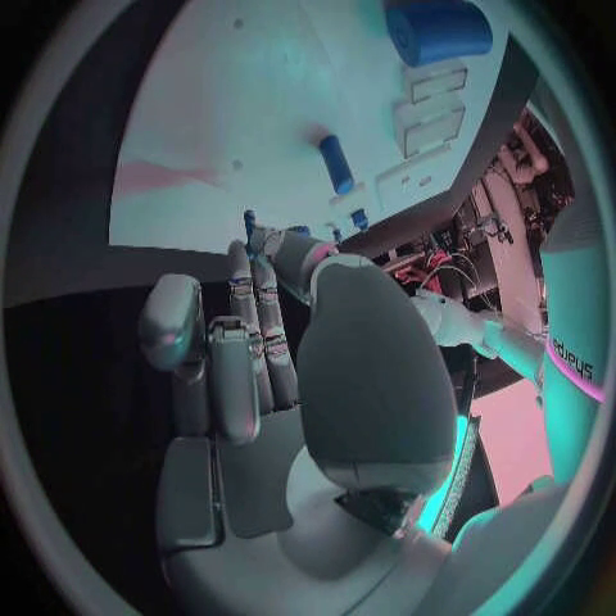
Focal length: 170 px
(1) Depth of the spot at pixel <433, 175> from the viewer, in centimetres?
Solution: Around 19.1 cm.
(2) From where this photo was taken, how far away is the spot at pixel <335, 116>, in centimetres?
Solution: Around 9.8 cm.
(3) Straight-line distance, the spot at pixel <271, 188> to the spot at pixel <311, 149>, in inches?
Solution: Around 2.0 in.
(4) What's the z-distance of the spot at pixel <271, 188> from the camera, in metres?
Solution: Around 0.154 m.
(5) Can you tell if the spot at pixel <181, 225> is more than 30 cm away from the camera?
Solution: No.
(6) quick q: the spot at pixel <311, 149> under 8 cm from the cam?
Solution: No.
